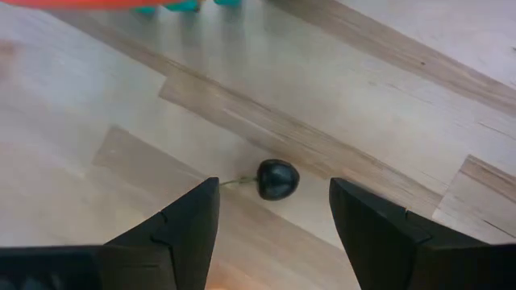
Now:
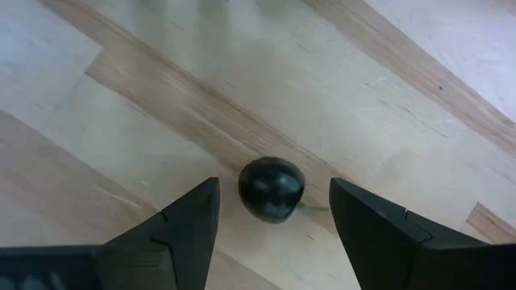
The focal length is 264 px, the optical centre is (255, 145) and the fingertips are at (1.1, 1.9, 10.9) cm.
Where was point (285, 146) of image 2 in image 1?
[297, 127]
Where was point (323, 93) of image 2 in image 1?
[324, 85]
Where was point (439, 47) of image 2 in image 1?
[418, 29]
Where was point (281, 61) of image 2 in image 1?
[288, 66]
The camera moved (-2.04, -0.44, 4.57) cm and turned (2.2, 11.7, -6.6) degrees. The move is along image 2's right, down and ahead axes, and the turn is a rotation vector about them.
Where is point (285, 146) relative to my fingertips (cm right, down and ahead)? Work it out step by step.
Same point in image 1: (297, 127)
Lens distortion: small
Corrected for the turn = (297, 127) rotated by (-2.2, -11.7, 6.6) degrees = (244, 139)
Shift in x = 244 - 285 = -41 px
Pixels from centre = 244 - 255 = -11 px
Depth = (focal length * move right - pixels from centre * move ahead) / shift = (264 * (-2.04) - (-11) * 4.57) / (-41) = (-538.56 - (-50.27)) / (-41) = -488.29 / (-41) = 11.9 cm
Right of the camera = (x - centre x) * depth / focal length = (285 - 255) * 11.9 / 264 = 1.4 cm
Down from the camera = (y - centre y) * depth / focal length = (146 - 145) * 11.9 / 264 = 0.0 cm
Offset = (right, down, depth) - fingertips = (1.4, 0.0, 11.9) - (1.1, 1.9, 10.9) = (0.3, -1.9, 1.0) cm
Between the fingers? no
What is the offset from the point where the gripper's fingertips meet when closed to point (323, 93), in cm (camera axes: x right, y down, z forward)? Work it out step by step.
Same point in image 1: (324, 85)
Lens distortion: small
Corrected for the turn = (324, 85) rotated by (-2.2, -11.7, 6.6) degrees = (274, 102)
Shift in x = 274 - 323 = -49 px
Pixels from centre = 274 - 255 = 19 px
Depth = (focal length * move right - pixels from centre * move ahead) / shift = (264 * (-2.04) - 19 * 4.57) / (-49) = (-538.56 - 86.83) / (-49) = -625.39 / (-49) = 12.8 cm
Right of the camera = (x - centre x) * depth / focal length = (323 - 255) * 12.8 / 264 = 3.3 cm
Down from the camera = (y - centre y) * depth / focal length = (93 - 145) * 12.8 / 264 = -2.5 cm
Offset = (right, down, depth) - fingertips = (3.3, -2.5, 12.8) - (1.1, 1.9, 10.9) = (2.2, -4.4, 1.9) cm
Between the fingers? no
